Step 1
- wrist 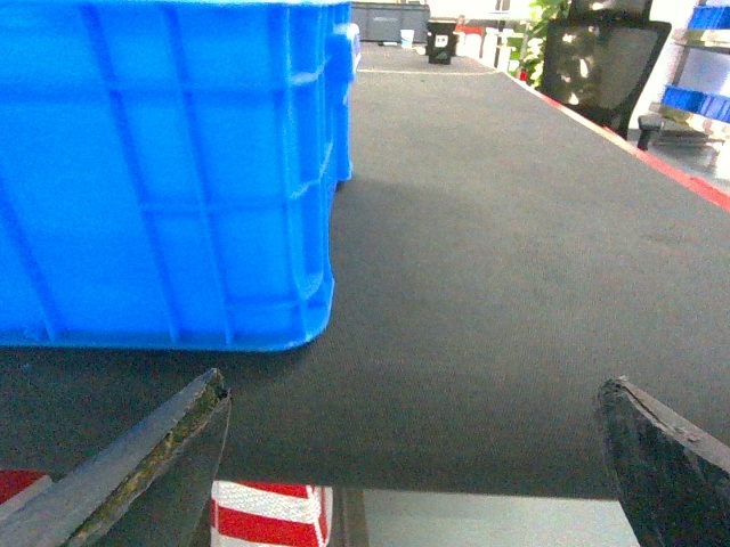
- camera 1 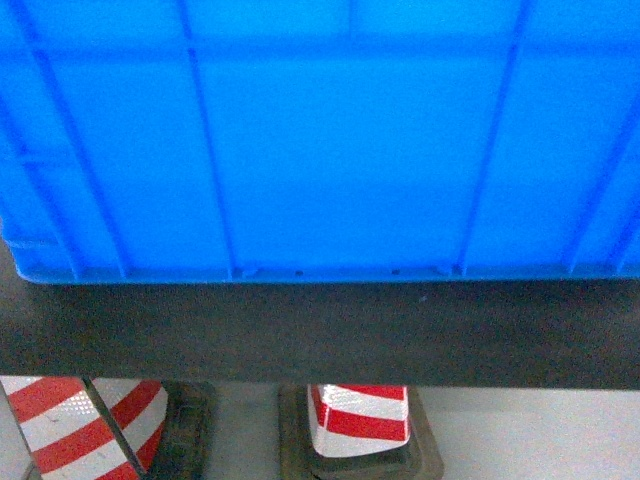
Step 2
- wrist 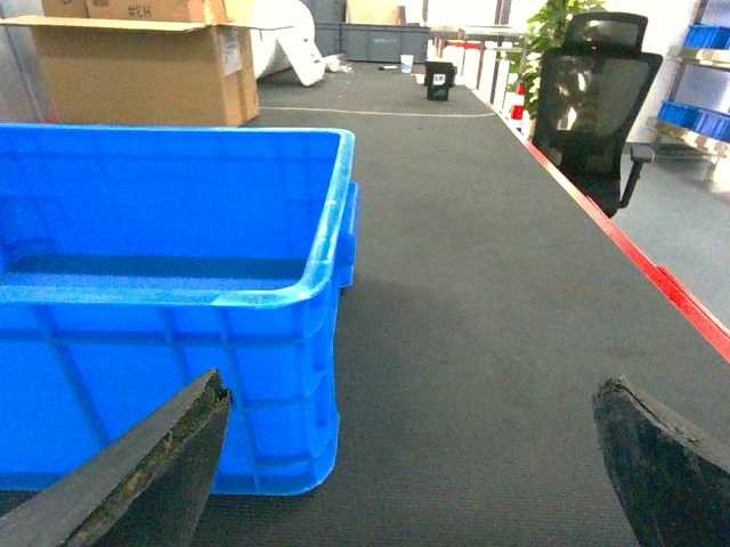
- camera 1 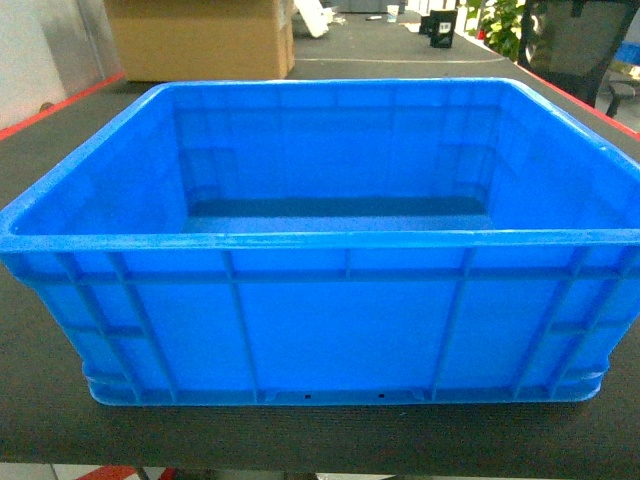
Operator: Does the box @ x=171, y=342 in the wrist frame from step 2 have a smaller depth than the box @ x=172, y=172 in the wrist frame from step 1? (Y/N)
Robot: N
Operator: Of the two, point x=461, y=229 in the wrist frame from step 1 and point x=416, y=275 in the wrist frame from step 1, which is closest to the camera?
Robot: point x=416, y=275 in the wrist frame from step 1
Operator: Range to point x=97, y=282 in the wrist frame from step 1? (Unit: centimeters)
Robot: 21.5 centimetres
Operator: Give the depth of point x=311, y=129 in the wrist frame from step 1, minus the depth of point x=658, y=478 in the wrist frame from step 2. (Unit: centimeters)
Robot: 12.0 centimetres
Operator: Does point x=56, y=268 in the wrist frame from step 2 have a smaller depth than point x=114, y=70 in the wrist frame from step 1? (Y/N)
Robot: N
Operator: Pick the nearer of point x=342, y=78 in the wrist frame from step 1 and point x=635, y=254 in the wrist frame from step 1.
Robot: point x=342, y=78 in the wrist frame from step 1
